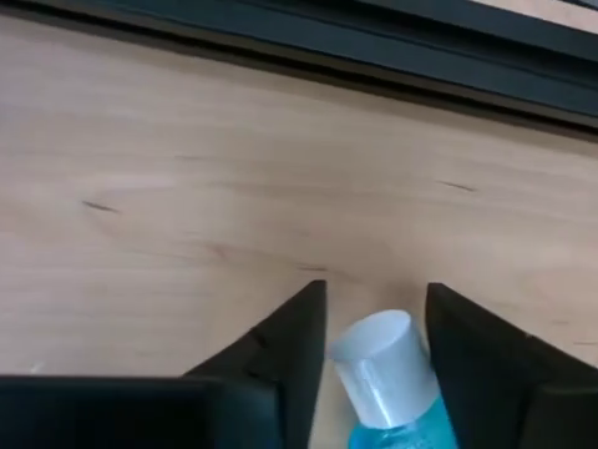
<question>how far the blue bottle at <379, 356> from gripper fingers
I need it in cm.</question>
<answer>1.8</answer>
